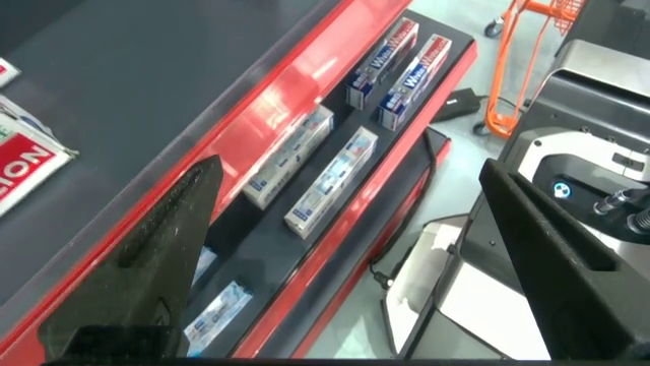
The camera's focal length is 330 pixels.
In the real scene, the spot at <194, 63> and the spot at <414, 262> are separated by 76.9 centimetres, point to point.
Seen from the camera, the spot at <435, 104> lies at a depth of 73.1 centimetres.
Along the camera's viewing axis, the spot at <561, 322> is 8.4 centimetres out.
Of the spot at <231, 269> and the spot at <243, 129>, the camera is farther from the spot at <231, 269>.
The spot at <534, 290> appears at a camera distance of 9.5 centimetres.
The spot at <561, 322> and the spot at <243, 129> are 17.9 centimetres apart.
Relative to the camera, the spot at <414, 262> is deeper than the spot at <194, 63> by 64.7 centimetres.
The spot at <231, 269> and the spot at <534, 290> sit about 55.9 centimetres from each other.
